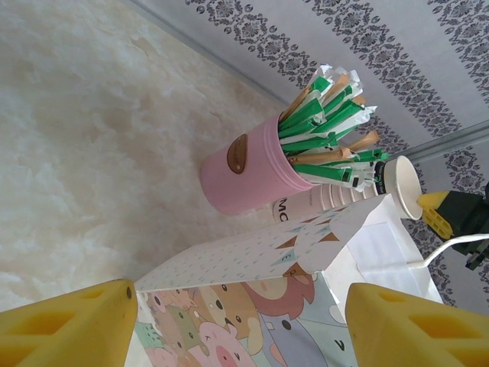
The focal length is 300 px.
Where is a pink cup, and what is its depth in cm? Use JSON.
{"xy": [262, 179], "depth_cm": 37.3}
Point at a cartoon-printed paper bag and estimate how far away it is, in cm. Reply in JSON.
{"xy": [255, 298], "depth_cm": 17.1}
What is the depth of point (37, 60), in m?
0.34
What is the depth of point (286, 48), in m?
0.58
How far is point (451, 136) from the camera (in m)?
0.82
